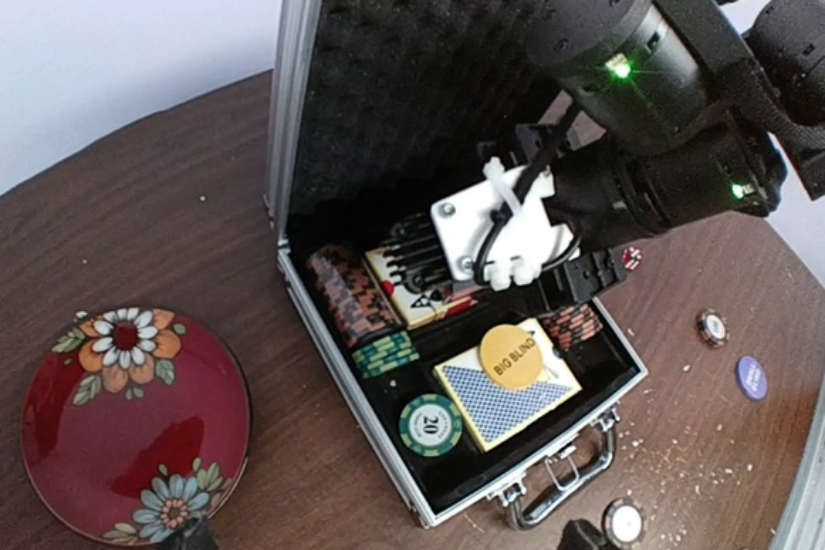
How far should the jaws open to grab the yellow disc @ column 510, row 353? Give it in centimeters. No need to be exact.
Roughly 5 cm
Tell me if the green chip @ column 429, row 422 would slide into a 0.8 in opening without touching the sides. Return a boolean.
False
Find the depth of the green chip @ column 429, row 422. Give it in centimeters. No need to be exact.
Roughly 29 cm
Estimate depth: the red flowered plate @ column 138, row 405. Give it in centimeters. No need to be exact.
Roughly 28 cm
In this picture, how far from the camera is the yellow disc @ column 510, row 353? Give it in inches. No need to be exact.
Roughly 12 in
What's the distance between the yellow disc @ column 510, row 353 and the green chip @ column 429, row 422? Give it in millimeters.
Roughly 73 mm
